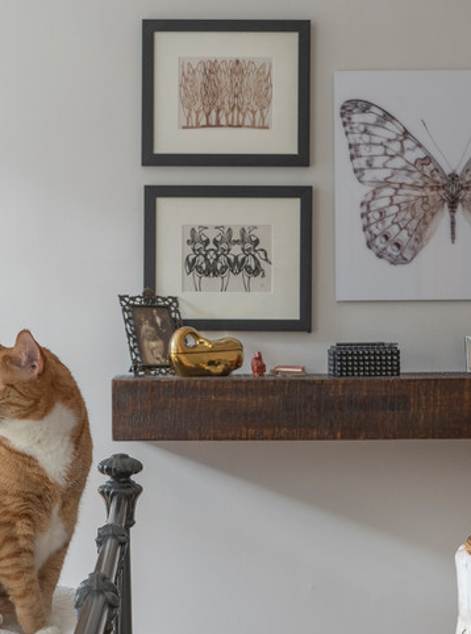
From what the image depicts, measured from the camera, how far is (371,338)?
108 inches

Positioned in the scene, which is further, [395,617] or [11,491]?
[395,617]

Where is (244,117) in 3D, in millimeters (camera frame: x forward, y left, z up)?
(2732, -21, 517)

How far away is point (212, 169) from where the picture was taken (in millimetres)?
2729

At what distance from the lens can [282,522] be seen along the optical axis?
9.05ft

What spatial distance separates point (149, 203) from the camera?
2.71 m

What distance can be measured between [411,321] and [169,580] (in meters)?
0.93

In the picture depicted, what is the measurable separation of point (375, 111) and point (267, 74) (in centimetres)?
30

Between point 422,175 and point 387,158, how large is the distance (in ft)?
0.33

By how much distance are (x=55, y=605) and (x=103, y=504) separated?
1.00 m

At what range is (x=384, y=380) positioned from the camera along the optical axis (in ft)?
8.10

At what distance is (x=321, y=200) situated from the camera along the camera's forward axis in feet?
9.02

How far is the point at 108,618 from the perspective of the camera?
107 centimetres

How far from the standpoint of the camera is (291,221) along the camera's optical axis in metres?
2.73

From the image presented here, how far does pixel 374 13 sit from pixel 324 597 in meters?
1.53

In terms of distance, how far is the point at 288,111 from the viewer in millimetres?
2743

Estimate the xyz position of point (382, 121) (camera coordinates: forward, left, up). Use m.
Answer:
(2.74, -0.38, 0.50)

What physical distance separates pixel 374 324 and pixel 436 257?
0.23m

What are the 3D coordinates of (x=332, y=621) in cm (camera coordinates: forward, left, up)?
(276, -25, -80)

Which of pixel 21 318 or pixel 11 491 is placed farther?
pixel 21 318
